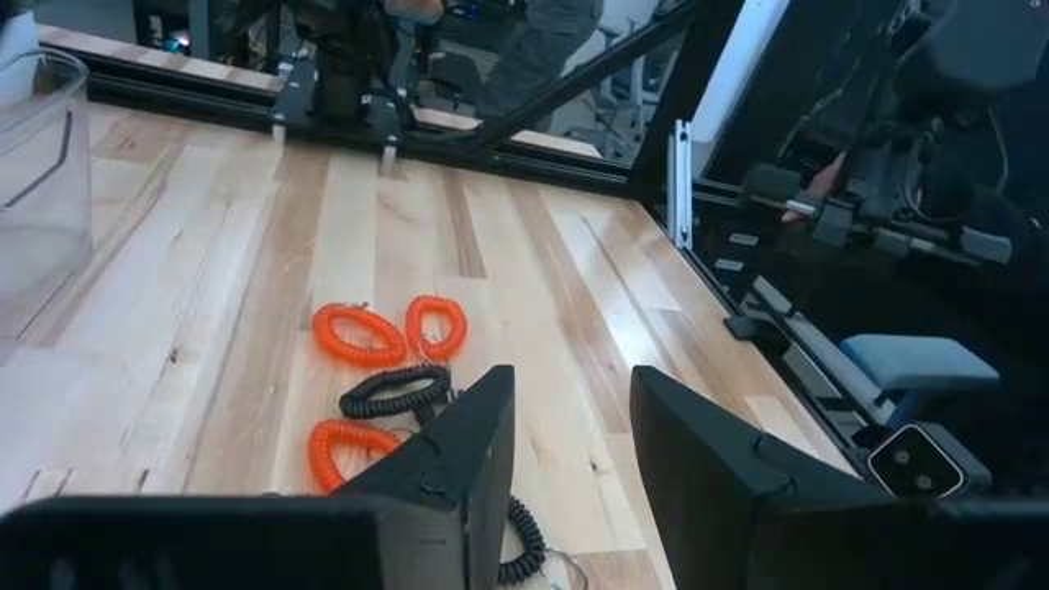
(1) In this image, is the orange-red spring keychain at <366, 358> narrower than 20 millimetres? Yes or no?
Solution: no
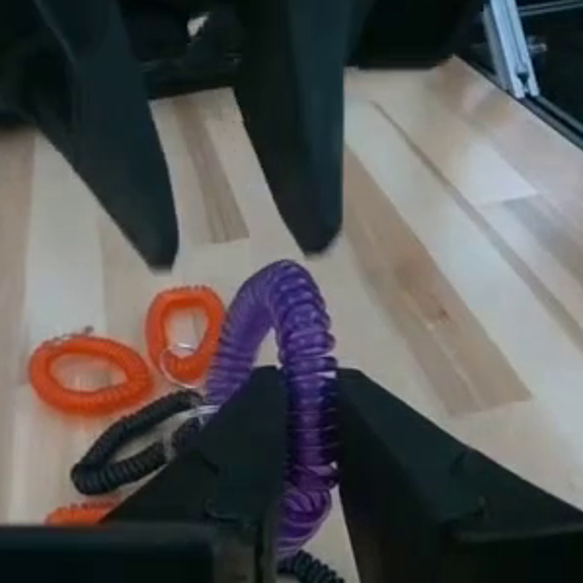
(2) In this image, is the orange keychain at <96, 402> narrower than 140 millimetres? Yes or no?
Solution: yes
